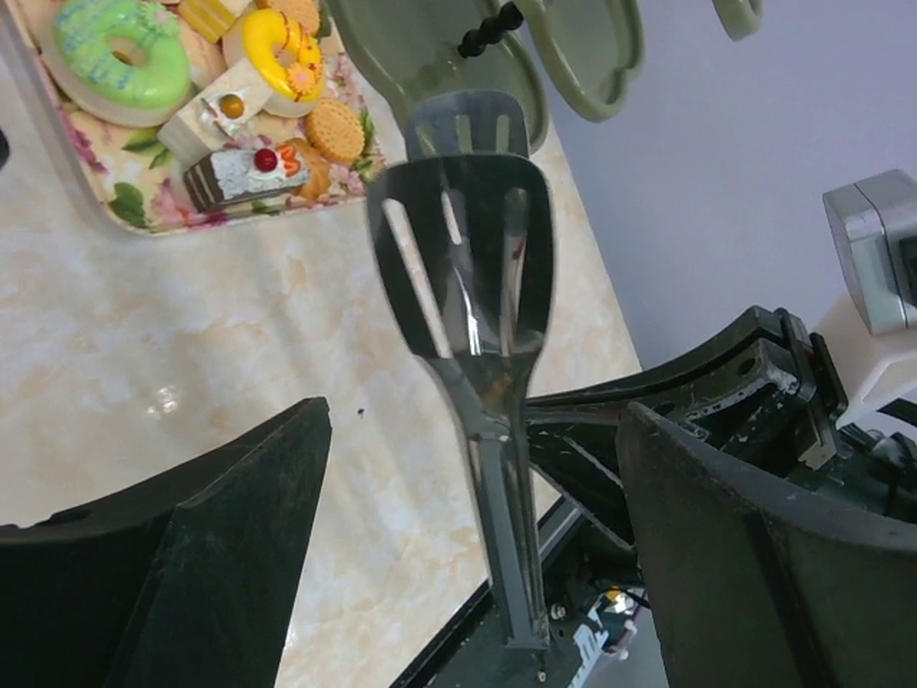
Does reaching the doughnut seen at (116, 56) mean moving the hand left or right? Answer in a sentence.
Compared with the jaws, the doughnut seen at (116, 56) is off to the left.
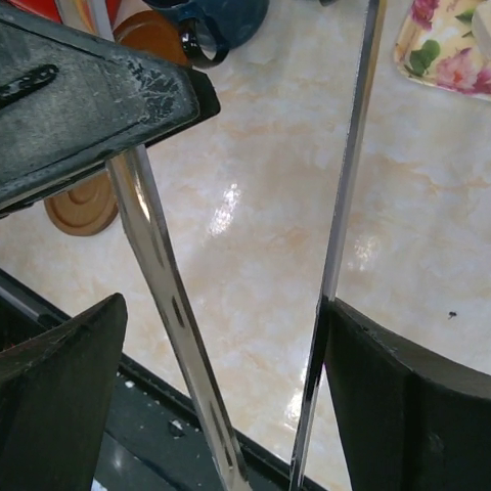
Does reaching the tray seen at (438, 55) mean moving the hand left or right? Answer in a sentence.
Compared with the jaws, the tray seen at (438, 55) is off to the right.
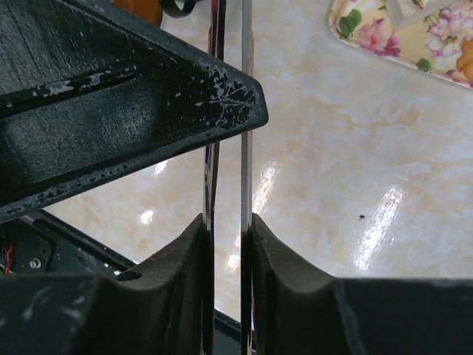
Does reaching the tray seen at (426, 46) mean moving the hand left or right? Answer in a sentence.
Compared with the jaws, the tray seen at (426, 46) is off to the right.
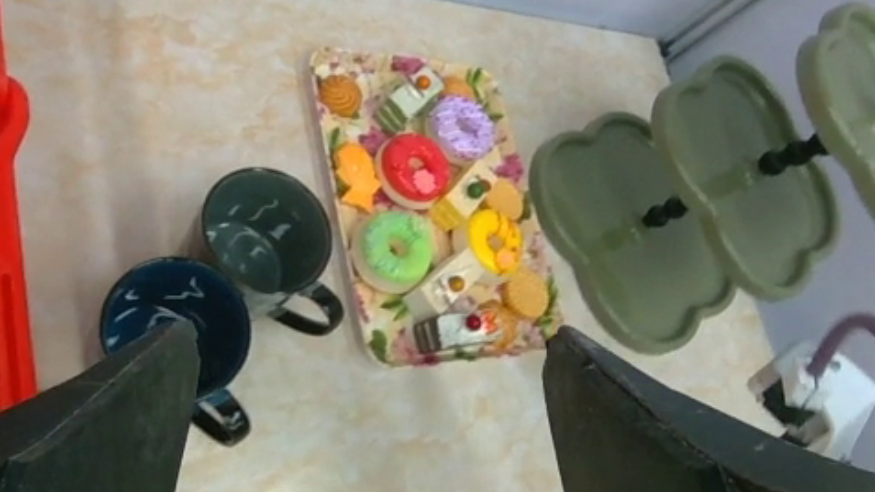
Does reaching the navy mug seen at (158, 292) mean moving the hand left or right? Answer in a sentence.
Compared with the jaws, the navy mug seen at (158, 292) is off to the left.
